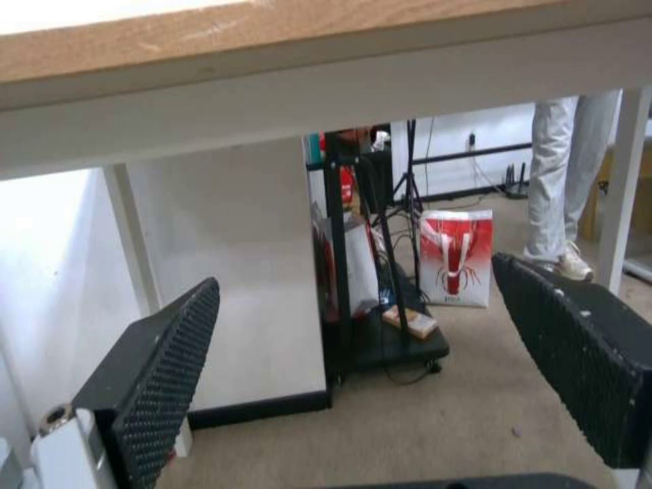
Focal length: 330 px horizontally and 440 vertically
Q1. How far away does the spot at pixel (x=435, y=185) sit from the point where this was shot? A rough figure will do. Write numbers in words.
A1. three hundred one centimetres

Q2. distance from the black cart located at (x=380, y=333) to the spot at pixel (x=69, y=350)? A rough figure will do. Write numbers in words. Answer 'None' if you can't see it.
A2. ninety-seven centimetres

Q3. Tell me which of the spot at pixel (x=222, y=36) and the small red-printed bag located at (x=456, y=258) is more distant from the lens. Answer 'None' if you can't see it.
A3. the small red-printed bag located at (x=456, y=258)

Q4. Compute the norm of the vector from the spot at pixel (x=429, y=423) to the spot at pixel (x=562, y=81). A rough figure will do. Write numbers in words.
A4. eighty-one centimetres

